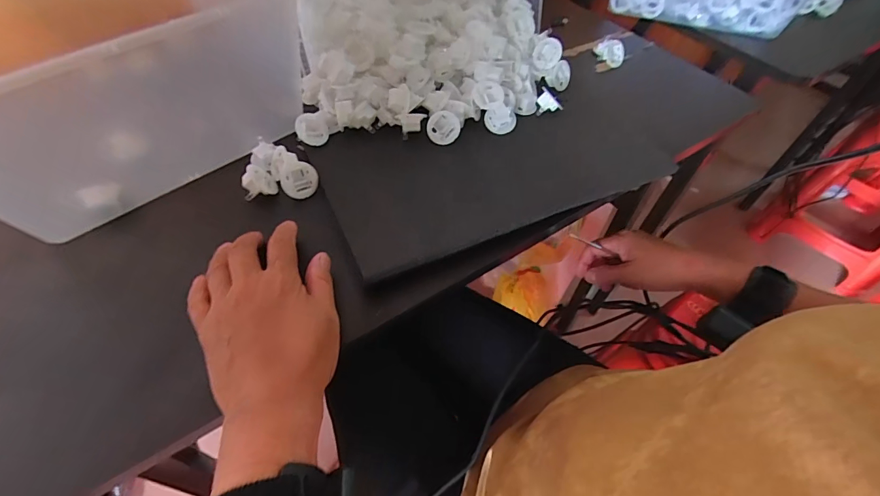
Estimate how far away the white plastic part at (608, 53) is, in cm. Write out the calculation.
Edges: (592, 51), (624, 51)
True size: about 4.3 cm
Apparent size = 624 - 592 = 32 px
Focal length: about 420 px
Depth = focal length * true size / apparent size = 420 * 4.3 / 32 = 56.4 cm
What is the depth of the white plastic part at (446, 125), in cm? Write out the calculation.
Edges: (426, 126), (462, 126)
True size: about 3.6 cm
Apparent size = 462 - 426 = 36 px
Depth = focal length * true size / apparent size = 420 * 3.6 / 36 = 42.0 cm
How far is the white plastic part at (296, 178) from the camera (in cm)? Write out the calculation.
Edges: (279, 180), (318, 180)
True size: about 3.7 cm
Apparent size = 318 - 279 = 39 px
Depth = focal length * true size / apparent size = 420 * 3.7 / 39 = 39.8 cm
